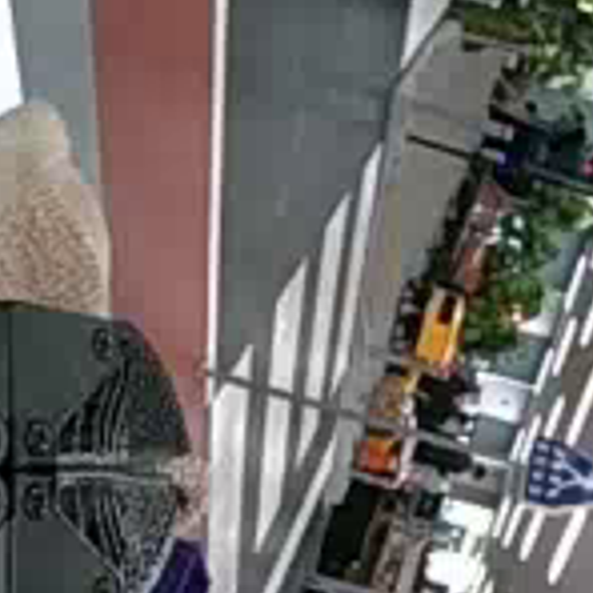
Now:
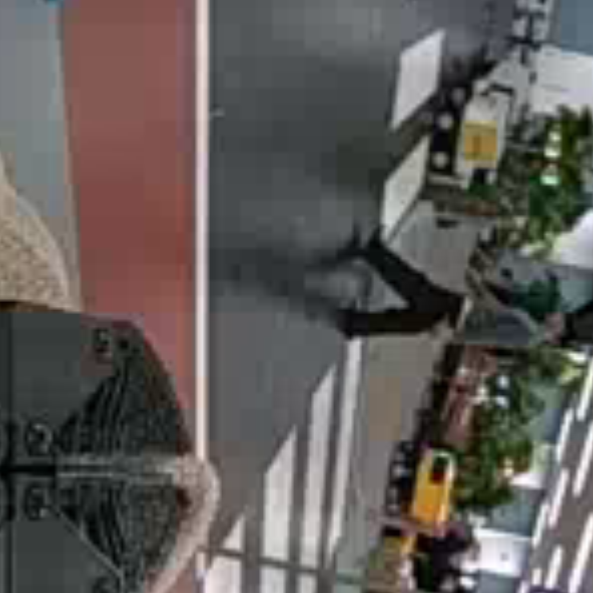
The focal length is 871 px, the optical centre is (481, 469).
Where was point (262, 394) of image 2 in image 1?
[275, 220]
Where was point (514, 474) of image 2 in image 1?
[522, 320]
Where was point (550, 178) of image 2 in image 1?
[587, 4]
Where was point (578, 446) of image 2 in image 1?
[589, 297]
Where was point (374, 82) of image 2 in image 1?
out of view
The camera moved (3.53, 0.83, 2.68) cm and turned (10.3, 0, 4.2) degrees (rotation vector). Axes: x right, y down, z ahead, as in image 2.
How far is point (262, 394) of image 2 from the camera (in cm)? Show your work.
Match in image 1: (275, 220)
Lens distortion: small
Corrected for the turn = (275, 220) rotated by (-10.3, 0, -4.2) degrees = (270, 398)
Disparity in x = 270 - 262 = 8 px, too small to triangulate
Depth ≈ 454.9 cm
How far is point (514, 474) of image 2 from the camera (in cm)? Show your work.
Match in image 1: (522, 320)
Lens distortion: small
Corrected for the turn = (522, 320) rotated by (-10.3, 0, -4.2) degrees = (516, 475)
Disparity in x = 516 - 514 = 2 px, too small to triangulate
Depth ≈ 1178.9 cm
